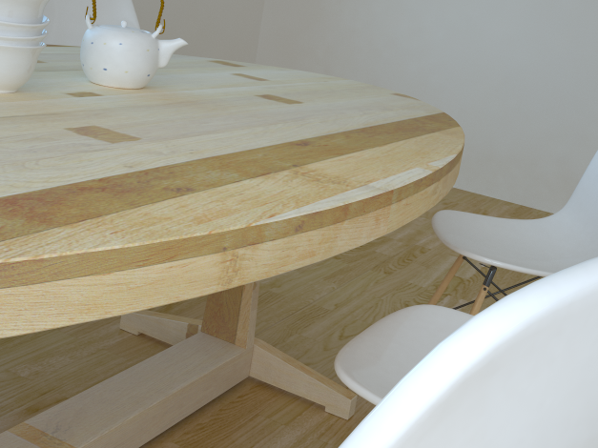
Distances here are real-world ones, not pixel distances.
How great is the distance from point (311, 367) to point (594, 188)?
2.81ft

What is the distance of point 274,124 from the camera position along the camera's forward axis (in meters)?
1.47

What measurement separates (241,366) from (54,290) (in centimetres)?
139

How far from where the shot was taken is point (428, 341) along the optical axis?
1349mm

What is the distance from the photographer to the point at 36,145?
1.06m

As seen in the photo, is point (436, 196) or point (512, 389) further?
point (436, 196)

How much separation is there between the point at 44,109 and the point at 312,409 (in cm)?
107

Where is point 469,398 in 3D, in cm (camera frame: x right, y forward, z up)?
(5, 27, -5)

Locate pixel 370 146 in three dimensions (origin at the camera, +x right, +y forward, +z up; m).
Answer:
(0.12, 1.41, 0.13)

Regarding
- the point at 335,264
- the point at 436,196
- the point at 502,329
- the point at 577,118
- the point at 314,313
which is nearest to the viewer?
the point at 502,329

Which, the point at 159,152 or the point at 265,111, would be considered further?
the point at 265,111

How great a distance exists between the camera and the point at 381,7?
15.2ft

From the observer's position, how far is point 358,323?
2.59 meters

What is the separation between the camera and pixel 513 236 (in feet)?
6.74

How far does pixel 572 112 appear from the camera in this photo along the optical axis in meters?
4.25

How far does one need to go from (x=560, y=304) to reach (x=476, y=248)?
164 cm

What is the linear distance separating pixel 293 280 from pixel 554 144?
2079mm

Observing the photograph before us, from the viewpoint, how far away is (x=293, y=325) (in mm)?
2506

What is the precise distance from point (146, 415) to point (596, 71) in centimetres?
320

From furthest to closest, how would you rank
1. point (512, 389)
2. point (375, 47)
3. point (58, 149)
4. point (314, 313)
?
1. point (375, 47)
2. point (314, 313)
3. point (58, 149)
4. point (512, 389)

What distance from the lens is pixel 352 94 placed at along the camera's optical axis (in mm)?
2036

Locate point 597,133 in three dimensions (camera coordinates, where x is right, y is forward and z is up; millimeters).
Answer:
(1520, 4211, 453)

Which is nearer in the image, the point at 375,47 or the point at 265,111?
the point at 265,111
